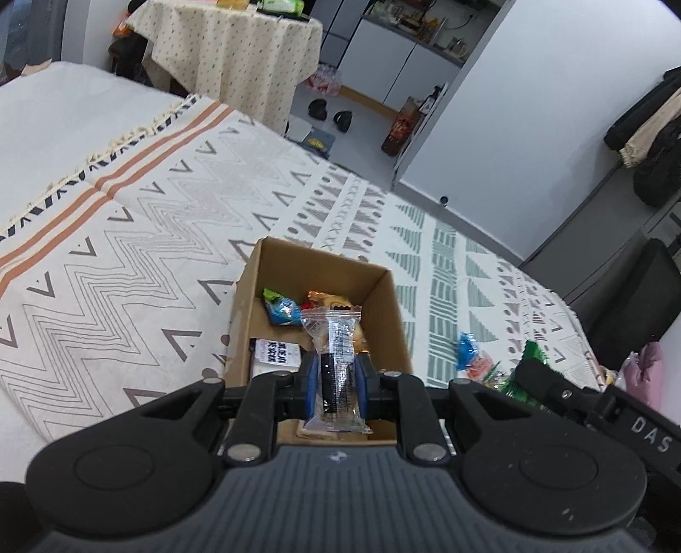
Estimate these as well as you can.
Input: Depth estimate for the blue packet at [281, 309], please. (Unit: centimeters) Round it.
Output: Around 34 centimeters.
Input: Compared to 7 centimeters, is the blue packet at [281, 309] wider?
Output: No.
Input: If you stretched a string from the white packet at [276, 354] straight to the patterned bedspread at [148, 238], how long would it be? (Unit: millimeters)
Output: Around 242 millimeters.
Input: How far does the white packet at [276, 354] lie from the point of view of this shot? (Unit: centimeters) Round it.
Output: Around 31 centimeters.
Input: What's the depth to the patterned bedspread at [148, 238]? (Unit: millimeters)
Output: Around 371 millimeters.
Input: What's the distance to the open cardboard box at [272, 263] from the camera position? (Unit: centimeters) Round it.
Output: Around 34 centimeters.
